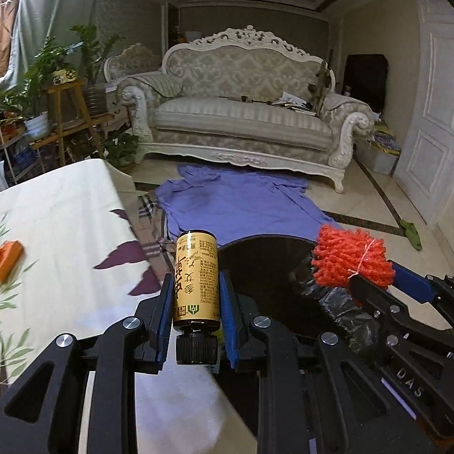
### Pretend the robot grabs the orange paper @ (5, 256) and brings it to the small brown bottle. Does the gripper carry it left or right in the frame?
right

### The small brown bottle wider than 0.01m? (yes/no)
yes

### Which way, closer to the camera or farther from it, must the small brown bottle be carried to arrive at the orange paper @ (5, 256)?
farther

